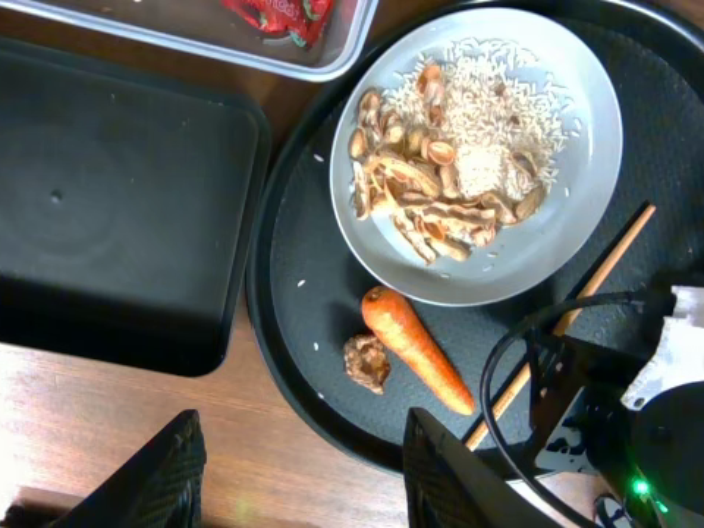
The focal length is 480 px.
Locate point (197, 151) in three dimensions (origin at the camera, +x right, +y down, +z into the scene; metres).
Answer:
(-0.101, -0.073, 0.302)

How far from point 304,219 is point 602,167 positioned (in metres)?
0.20

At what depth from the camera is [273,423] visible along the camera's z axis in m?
0.38

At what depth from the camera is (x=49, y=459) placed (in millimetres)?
365

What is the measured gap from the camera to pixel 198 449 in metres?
0.09

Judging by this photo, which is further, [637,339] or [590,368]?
[637,339]

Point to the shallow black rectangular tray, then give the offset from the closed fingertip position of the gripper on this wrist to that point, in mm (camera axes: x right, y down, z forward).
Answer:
[43,191], offset (-196, -82, 203)

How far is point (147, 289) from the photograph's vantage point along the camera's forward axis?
32.8 centimetres

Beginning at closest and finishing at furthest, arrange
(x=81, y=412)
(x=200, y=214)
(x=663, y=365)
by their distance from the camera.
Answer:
(x=663, y=365) → (x=200, y=214) → (x=81, y=412)

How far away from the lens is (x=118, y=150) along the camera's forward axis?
0.30 m

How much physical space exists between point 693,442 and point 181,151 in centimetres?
29.6

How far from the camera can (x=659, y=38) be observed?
12.18 inches

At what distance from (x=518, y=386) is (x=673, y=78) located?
23.4cm

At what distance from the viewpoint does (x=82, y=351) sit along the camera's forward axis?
1.052 feet

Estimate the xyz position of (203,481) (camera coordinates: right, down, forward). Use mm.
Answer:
(-126, 184, 390)

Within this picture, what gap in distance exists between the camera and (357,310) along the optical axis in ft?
1.16

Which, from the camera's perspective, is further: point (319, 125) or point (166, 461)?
point (319, 125)

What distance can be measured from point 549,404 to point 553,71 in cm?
20.3
